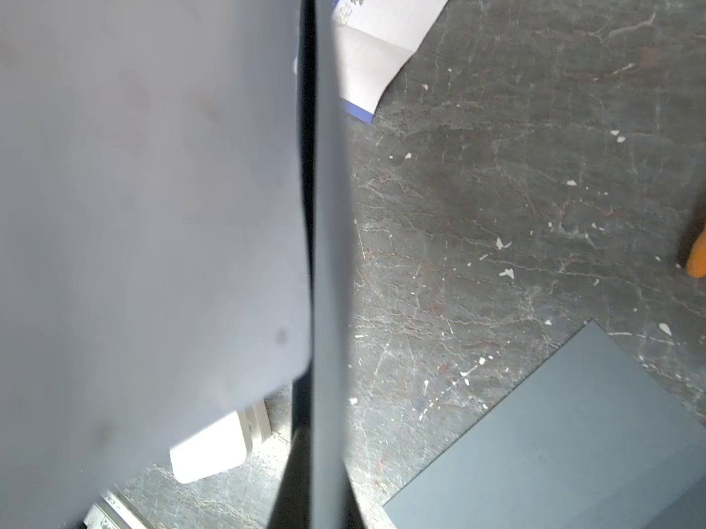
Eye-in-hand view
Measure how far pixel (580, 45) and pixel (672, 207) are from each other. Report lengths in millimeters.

152 mm

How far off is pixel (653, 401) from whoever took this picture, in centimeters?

26.7 cm

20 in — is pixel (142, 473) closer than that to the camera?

Yes

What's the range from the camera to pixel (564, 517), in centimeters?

26.3 cm

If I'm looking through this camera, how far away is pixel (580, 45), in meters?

0.313 m

